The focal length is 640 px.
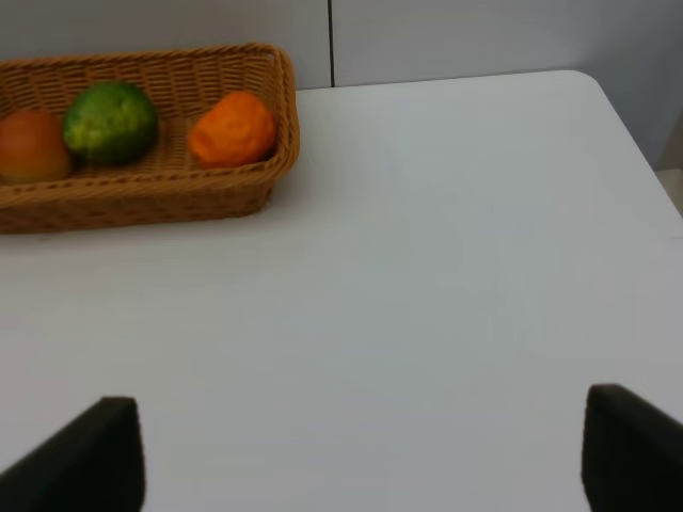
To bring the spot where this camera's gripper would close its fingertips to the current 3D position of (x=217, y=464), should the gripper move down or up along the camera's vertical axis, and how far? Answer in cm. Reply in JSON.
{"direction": "down", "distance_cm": 9.5}

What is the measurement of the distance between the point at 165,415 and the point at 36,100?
1.170 ft

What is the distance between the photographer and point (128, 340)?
469mm

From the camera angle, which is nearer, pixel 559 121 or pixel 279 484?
pixel 279 484

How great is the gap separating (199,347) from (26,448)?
0.407 ft

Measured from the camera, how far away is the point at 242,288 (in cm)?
50.2

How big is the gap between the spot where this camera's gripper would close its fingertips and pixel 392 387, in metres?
0.322

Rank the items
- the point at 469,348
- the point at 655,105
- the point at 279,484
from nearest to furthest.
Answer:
the point at 279,484 → the point at 469,348 → the point at 655,105

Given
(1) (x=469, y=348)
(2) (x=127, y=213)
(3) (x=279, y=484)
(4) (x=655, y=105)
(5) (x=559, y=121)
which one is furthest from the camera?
(4) (x=655, y=105)

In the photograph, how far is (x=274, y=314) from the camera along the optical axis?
0.483 m

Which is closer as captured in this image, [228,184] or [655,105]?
[228,184]

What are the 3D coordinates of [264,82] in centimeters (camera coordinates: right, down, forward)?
(-7.2, -17.2, 62.3)

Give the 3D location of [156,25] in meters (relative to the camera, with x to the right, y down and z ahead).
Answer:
(-0.177, -0.228, 0.628)

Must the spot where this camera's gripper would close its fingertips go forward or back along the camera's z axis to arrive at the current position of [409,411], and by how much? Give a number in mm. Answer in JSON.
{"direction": "forward", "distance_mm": 303}

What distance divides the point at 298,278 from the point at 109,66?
282mm

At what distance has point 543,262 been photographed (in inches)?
20.15

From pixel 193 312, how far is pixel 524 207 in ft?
0.958

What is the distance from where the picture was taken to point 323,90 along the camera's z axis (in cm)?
69.9

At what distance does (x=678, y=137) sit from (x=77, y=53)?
0.700 m

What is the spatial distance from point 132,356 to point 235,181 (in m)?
0.149

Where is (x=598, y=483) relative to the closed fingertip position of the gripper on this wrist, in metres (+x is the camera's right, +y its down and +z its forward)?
(0.043, 0.011, 0.001)

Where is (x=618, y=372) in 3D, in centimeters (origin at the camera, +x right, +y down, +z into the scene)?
(18.9, 7.6, 43.9)

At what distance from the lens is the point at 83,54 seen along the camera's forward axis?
25.26 inches

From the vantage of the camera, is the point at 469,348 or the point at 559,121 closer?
the point at 469,348

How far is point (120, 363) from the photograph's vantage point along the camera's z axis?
1.494ft

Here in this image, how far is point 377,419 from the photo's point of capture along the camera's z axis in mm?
419

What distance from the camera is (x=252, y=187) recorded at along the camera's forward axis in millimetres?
508
